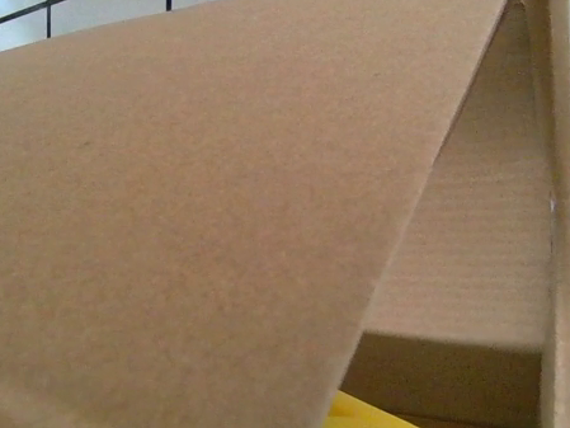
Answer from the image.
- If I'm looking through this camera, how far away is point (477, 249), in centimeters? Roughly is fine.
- 17 cm
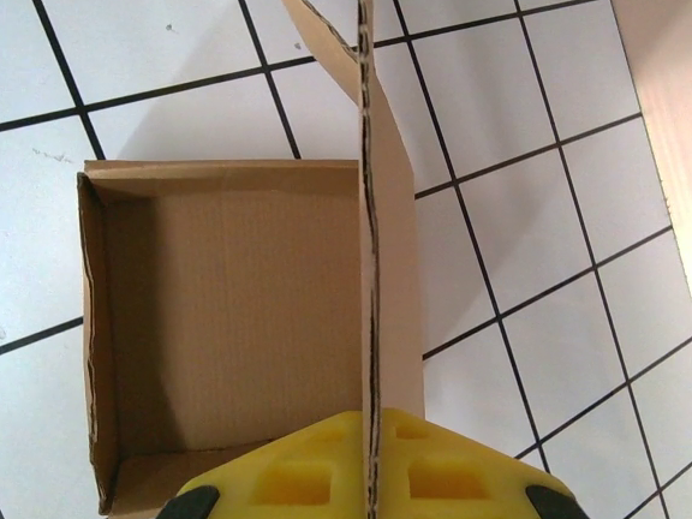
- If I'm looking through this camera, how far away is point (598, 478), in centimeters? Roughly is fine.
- 36 cm
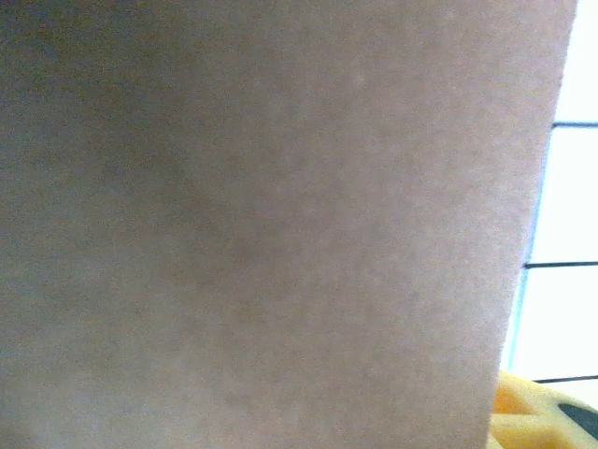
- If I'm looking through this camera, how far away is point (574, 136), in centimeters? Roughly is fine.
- 25 cm
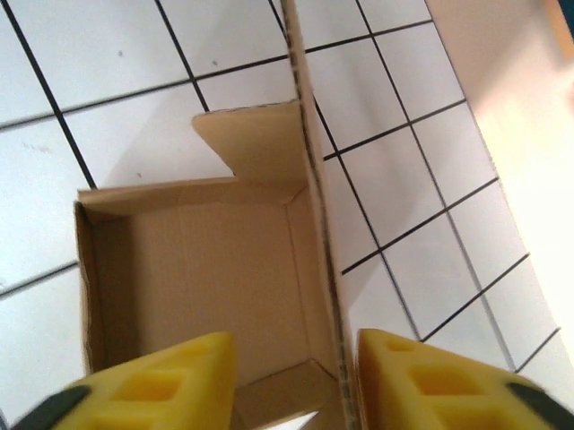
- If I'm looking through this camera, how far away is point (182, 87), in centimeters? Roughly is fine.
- 28 cm
